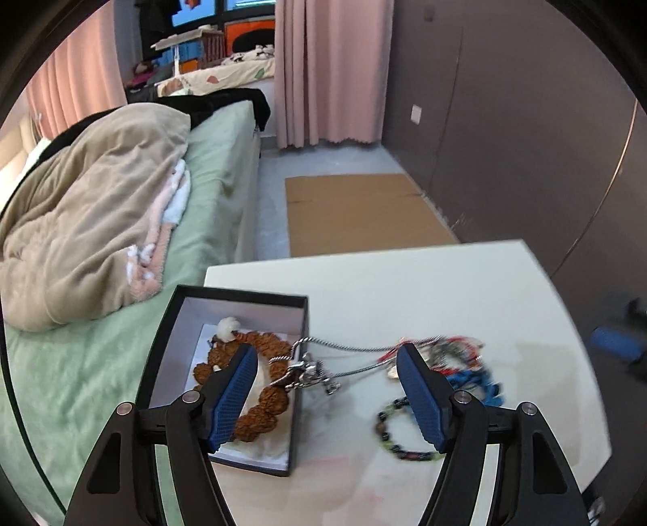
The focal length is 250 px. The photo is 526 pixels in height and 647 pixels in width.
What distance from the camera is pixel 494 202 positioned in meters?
0.684

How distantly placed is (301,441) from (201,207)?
35.8 centimetres

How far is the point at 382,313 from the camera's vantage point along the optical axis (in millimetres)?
227

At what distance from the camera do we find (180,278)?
0.259 m

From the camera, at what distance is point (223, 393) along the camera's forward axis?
7.4 cm

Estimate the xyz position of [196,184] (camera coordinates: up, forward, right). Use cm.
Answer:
(18.1, 39.6, -24.1)

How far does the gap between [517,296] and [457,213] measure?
812 mm

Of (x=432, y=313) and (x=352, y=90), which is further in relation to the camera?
(x=352, y=90)

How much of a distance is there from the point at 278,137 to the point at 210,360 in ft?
4.895

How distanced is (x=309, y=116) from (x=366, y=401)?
4.978 ft

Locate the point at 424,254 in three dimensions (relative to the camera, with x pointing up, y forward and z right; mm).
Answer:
(31, 275, 116)

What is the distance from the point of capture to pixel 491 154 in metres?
0.637

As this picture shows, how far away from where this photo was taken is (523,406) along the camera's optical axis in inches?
2.33

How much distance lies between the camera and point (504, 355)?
0.194 metres

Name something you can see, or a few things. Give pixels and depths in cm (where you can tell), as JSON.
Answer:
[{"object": "silver chain", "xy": [348, 349]}, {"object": "brown bead bracelet", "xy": [259, 389]}, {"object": "black box", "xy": [239, 300], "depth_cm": 17.4}]

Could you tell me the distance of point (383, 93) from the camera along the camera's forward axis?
118.2cm

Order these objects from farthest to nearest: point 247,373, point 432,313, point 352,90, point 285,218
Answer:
point 352,90 > point 285,218 > point 432,313 > point 247,373

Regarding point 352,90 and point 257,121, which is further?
point 352,90
